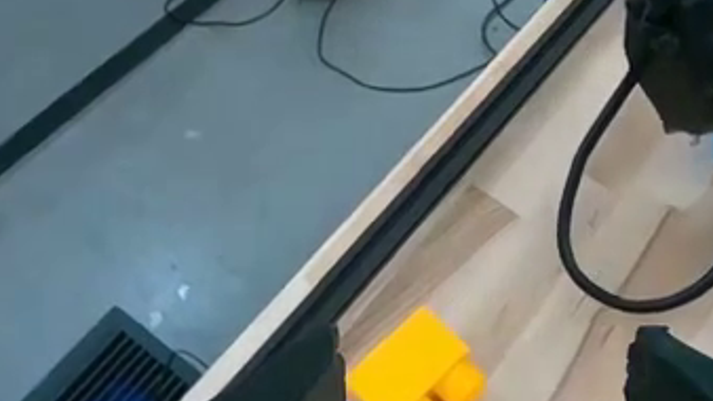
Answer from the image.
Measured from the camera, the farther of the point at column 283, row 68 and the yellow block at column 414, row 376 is the point at column 283, row 68.
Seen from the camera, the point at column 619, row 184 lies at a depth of 45.8 cm.
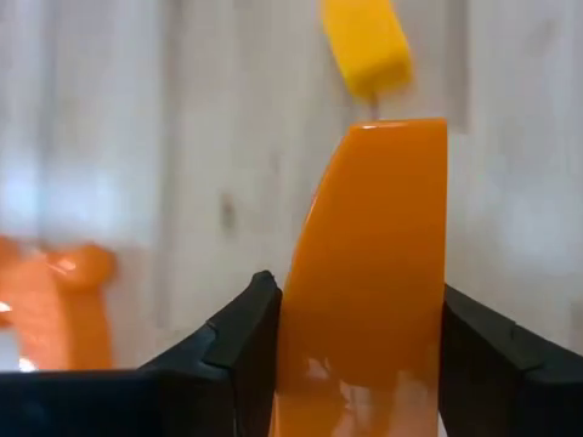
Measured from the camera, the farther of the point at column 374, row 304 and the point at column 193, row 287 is the point at column 193, row 287.
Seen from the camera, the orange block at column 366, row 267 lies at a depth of 8.4 cm.
